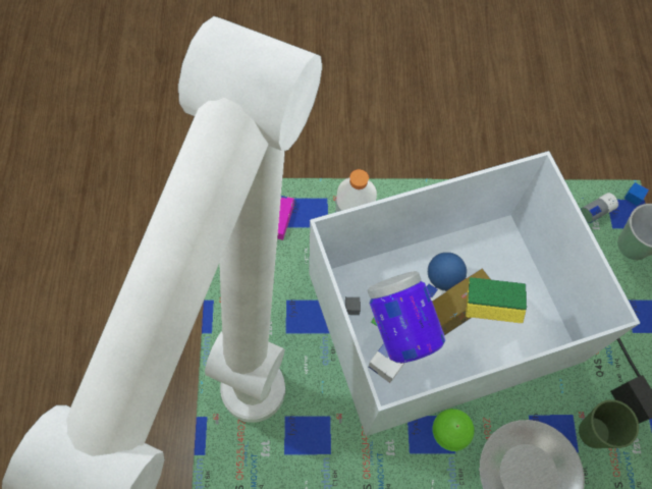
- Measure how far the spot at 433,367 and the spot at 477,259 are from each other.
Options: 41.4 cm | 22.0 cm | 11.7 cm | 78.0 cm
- 22.0 cm
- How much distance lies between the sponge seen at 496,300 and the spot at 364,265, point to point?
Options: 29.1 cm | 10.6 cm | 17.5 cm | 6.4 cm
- 29.1 cm
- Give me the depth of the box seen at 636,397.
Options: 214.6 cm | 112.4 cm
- 112.4 cm
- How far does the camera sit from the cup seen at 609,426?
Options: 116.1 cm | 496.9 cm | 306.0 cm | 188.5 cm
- 116.1 cm
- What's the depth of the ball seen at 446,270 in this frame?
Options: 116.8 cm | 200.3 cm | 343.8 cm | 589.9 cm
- 116.8 cm
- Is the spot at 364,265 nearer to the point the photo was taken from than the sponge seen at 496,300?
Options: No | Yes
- No
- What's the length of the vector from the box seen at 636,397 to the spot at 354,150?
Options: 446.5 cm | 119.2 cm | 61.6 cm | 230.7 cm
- 119.2 cm
